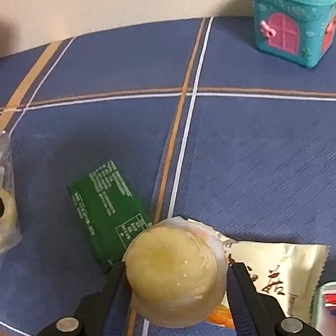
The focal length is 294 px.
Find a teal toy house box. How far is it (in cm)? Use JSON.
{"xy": [293, 13], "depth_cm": 20.7}
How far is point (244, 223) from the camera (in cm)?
18.7
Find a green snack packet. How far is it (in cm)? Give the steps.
Position in the image: (112, 219)
Edges: (84, 229), (138, 198)
Size in pixels = √((138 − 84)² + (229 − 198)²) = 62 px
Real size ≈ 4.1 cm
Depth = focal length × real size ÷ size in pixels = 294 × 4.1 ÷ 62 = 19.4 cm
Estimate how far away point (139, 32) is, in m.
0.34
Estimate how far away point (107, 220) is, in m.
0.18
